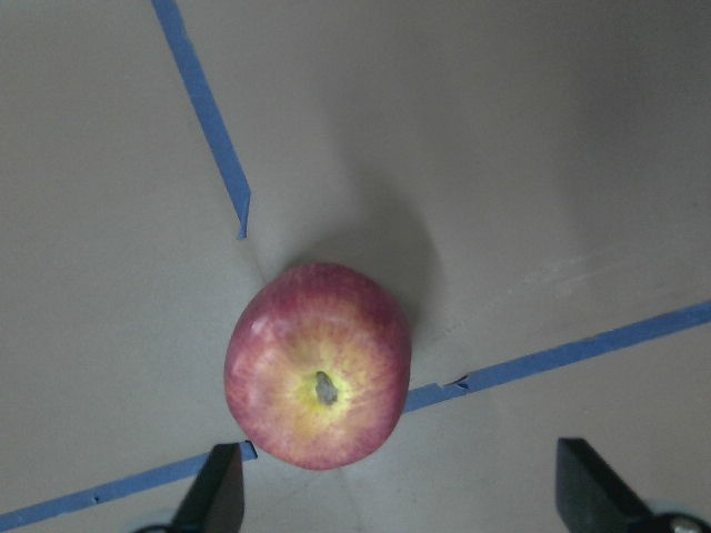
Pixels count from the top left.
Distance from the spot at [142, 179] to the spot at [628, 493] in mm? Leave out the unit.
215
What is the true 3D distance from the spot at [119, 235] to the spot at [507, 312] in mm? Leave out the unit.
180
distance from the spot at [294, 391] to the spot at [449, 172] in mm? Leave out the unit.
110
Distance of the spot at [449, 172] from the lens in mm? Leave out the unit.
220
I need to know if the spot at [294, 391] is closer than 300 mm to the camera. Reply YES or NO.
YES
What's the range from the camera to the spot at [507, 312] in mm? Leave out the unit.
232
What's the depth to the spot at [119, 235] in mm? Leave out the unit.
239
